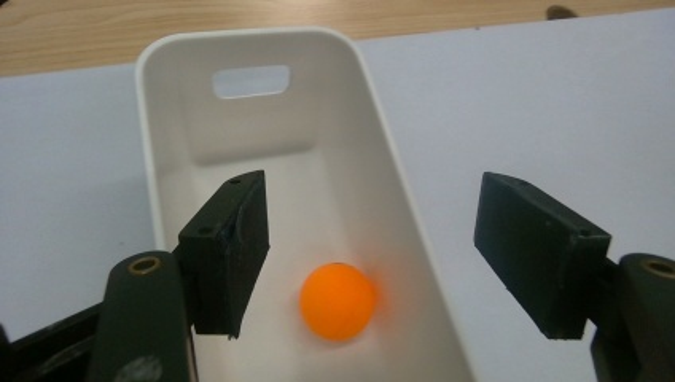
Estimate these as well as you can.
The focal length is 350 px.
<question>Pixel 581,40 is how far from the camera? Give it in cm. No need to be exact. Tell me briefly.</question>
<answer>Looks like 36cm.</answer>
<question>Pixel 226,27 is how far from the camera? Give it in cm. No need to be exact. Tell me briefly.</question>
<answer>Looks like 30cm.</answer>
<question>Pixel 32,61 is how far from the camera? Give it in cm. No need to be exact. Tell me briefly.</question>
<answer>Looks like 25cm.</answer>
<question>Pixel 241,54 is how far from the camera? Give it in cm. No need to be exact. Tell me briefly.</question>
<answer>Looks like 17cm.</answer>
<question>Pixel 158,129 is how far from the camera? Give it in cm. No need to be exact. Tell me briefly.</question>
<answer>Looks like 15cm.</answer>
